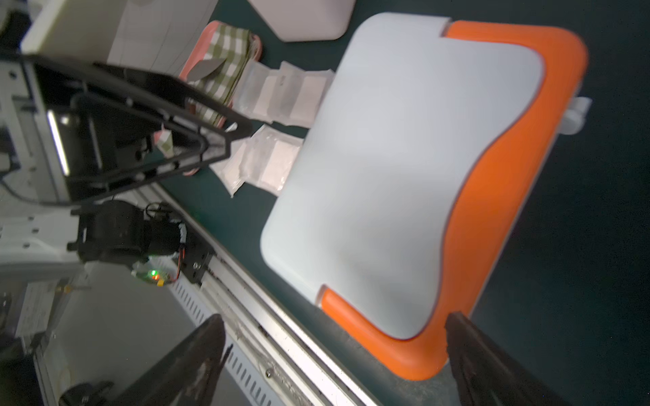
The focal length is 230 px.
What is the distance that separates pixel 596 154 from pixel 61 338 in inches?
43.22

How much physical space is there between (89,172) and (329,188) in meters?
0.144

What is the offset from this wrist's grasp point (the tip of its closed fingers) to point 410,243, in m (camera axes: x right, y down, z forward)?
(0.048, -0.026, 0.044)

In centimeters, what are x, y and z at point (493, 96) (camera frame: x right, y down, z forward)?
(9.7, -5.7, 13.5)

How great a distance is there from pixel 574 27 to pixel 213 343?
0.431 meters

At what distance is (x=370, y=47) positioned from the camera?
0.181m

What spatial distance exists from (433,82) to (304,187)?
113mm

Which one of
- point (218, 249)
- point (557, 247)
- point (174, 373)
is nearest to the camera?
point (174, 373)

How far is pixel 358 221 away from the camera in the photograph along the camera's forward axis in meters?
0.155

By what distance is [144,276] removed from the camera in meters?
0.451

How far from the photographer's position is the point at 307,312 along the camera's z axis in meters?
0.325

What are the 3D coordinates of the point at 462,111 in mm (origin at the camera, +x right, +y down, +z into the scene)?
(82, -51, 141)

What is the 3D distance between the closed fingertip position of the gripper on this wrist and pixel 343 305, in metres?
0.056

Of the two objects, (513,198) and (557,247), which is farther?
(557,247)

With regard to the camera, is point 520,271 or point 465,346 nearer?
point 465,346

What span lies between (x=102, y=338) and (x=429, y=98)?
77.5cm

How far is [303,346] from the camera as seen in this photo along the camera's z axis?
31.7cm

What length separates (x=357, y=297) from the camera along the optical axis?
14.6 centimetres

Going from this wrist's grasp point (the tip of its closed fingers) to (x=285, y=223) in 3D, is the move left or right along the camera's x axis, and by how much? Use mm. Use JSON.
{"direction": "left", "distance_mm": 36}

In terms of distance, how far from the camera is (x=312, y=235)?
167 mm

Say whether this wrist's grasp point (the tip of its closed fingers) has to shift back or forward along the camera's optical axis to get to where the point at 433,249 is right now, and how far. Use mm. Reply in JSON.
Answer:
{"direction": "forward", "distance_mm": 38}

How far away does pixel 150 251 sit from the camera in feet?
1.285

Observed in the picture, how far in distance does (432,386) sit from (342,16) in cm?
48.8

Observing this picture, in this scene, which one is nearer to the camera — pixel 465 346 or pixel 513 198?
pixel 465 346

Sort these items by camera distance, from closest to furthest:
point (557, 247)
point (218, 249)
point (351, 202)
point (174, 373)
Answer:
point (174, 373) → point (351, 202) → point (557, 247) → point (218, 249)

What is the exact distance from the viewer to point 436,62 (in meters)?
0.155

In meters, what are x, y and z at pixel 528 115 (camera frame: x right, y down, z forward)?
(0.110, -0.043, 0.126)
